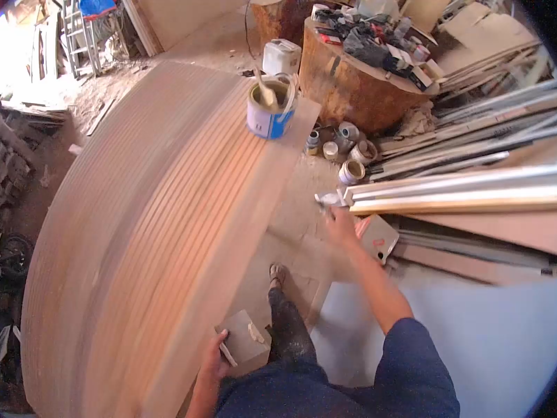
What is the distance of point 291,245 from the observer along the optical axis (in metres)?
1.40

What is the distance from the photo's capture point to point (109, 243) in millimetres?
524

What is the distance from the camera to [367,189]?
1.42 m

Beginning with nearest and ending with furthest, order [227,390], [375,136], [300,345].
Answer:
[227,390], [300,345], [375,136]

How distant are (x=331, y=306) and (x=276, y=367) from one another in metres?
0.75

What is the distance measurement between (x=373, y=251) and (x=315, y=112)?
856mm

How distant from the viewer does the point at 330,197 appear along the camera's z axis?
4.815 feet

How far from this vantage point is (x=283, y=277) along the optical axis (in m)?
1.21

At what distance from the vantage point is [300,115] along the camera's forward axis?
0.75 meters

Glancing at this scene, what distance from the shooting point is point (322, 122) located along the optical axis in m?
1.45

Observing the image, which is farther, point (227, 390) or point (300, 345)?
point (300, 345)

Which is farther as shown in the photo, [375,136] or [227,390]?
[375,136]

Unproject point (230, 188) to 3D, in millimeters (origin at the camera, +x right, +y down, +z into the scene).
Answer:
(-146, -65, 645)

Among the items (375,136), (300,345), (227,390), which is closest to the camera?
(227,390)

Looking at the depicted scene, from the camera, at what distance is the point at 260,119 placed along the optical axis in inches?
24.85

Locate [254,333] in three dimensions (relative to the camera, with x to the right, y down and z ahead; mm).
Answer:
(-50, 273, 415)

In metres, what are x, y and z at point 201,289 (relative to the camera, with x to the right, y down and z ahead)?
(-0.214, 0.225, 0.542)

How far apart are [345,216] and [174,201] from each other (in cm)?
49.6

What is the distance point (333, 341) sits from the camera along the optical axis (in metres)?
0.90

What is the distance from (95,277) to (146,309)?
21.4 centimetres

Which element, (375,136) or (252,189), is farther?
(375,136)

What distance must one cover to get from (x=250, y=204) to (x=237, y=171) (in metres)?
0.12

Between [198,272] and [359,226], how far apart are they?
1026 millimetres
